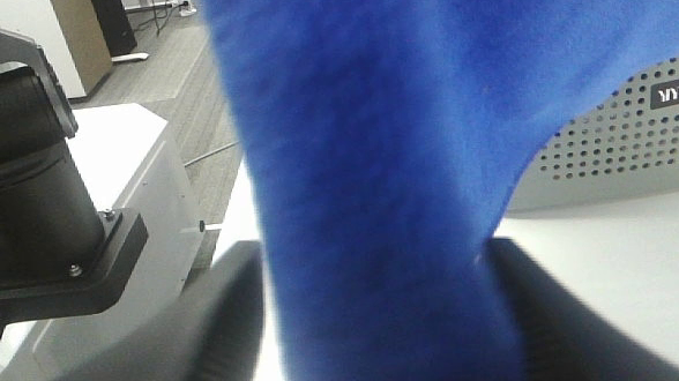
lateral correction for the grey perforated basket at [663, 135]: Right.
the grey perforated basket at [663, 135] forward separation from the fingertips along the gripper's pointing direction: 315mm.
